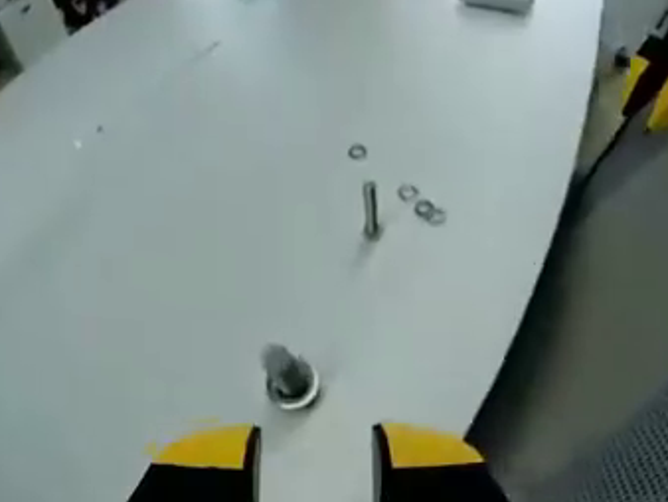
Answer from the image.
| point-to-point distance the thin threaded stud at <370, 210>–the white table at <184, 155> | 25.8 centimetres |
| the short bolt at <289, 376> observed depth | 25.5 centimetres |
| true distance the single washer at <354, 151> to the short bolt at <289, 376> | 26.1 centimetres |
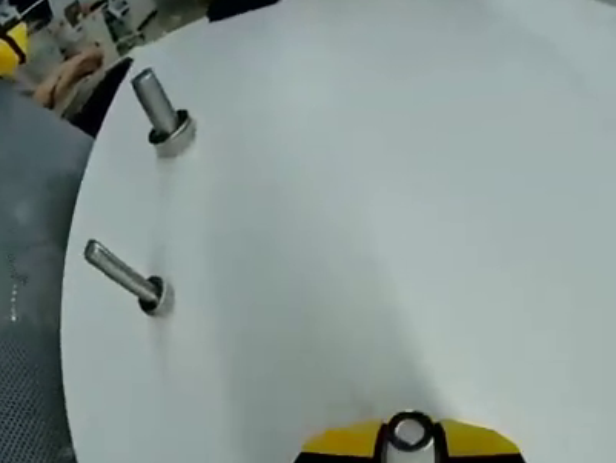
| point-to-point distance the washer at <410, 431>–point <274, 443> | 6.0 centimetres |
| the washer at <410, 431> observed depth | 10.7 centimetres |
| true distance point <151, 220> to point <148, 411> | 11.9 centimetres |
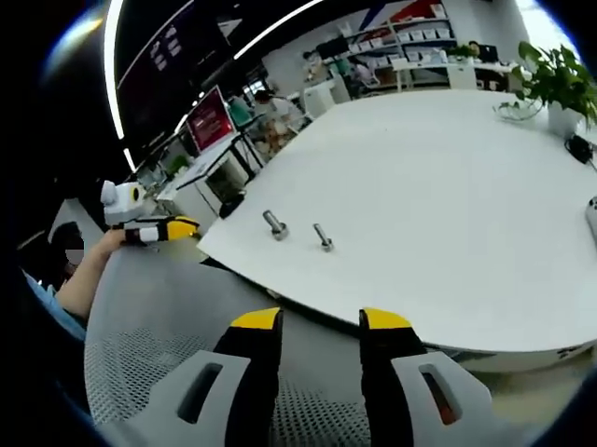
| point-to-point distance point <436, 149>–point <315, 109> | 367.7 centimetres |
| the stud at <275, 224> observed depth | 40.4 centimetres |
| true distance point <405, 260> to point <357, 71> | 457.9 centimetres |
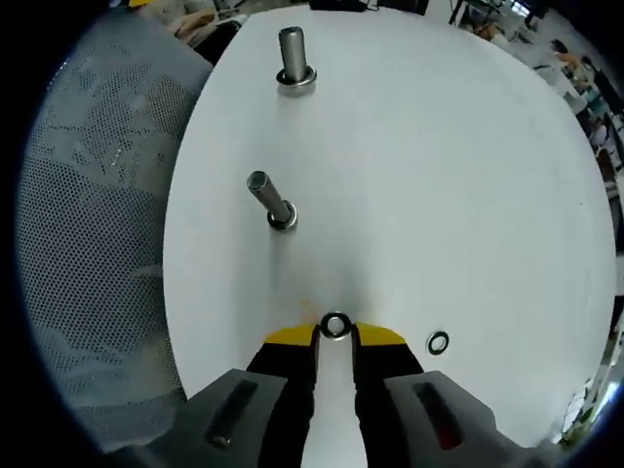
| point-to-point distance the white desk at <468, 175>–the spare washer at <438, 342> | 14.0 centimetres |
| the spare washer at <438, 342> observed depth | 11.9 centimetres |
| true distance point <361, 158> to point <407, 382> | 14.3 centimetres |
